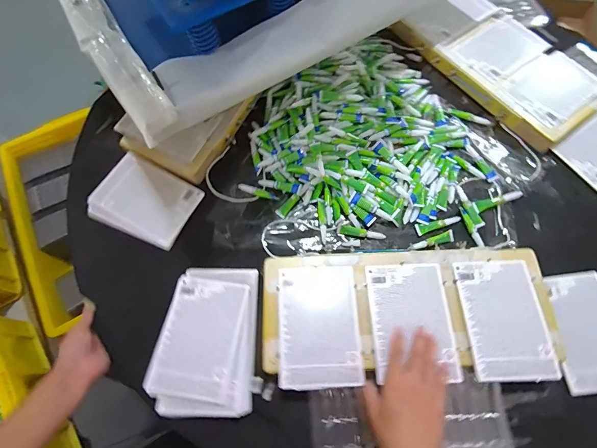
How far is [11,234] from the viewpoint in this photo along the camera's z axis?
2.731ft

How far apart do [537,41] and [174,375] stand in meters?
0.918

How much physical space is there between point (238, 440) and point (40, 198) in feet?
2.620

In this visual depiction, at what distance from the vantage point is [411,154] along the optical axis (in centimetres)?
61.9

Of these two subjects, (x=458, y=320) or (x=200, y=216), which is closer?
(x=458, y=320)

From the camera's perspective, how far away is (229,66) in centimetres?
51.9

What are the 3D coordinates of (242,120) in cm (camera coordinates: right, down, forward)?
(-11.0, -20.4, 66.6)

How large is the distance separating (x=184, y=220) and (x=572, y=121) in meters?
0.729

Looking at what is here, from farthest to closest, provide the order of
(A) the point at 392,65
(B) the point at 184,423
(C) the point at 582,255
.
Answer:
(A) the point at 392,65
(C) the point at 582,255
(B) the point at 184,423

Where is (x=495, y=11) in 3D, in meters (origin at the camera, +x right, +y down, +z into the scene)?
(0.424, -0.457, 0.726)

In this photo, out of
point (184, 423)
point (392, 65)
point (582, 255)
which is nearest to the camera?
point (184, 423)

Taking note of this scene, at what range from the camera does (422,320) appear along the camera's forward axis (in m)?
0.495

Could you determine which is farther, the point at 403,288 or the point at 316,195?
the point at 316,195

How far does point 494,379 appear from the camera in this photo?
18.13 inches

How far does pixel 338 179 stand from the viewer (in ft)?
1.929

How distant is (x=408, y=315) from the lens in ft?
1.640

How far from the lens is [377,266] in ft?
1.732

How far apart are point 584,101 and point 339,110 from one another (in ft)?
1.492

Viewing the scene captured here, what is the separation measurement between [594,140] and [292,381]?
698mm

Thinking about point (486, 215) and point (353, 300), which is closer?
point (353, 300)

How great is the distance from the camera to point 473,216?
59.0cm

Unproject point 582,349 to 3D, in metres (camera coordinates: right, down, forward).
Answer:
(0.436, 0.193, 0.518)

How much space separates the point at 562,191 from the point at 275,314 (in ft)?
1.867
